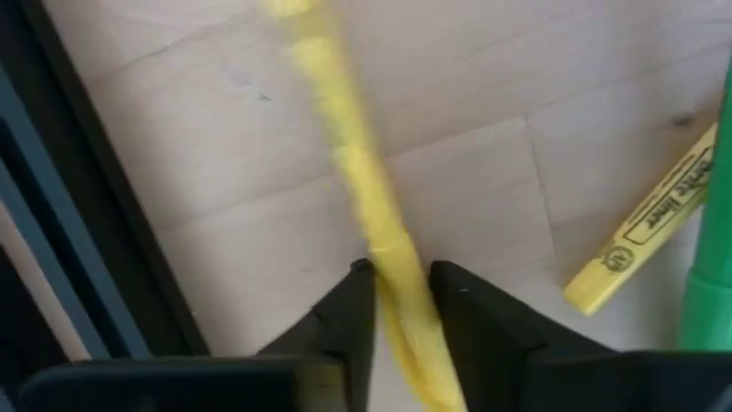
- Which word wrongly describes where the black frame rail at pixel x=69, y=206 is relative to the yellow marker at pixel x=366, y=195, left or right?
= right
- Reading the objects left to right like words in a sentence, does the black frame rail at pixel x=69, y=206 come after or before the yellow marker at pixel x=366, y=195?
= before
